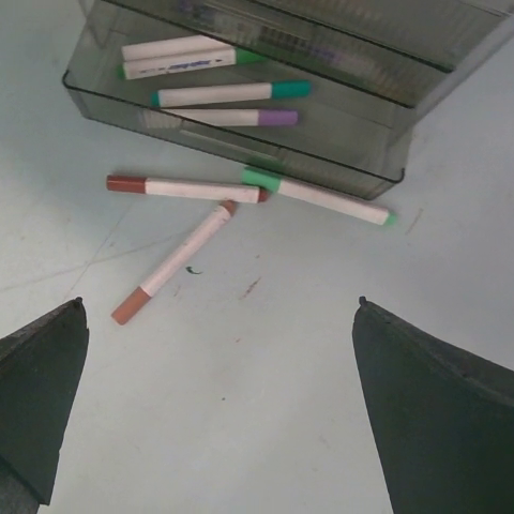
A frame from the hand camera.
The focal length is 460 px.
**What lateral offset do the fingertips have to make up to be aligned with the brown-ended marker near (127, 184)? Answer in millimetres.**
Roughly 71 millimetres left.

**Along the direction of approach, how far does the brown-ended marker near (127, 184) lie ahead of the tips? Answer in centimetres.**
Approx. 18.3 centimetres.

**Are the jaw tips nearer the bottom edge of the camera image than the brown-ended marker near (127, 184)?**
Yes.

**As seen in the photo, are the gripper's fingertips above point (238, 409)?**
Yes.

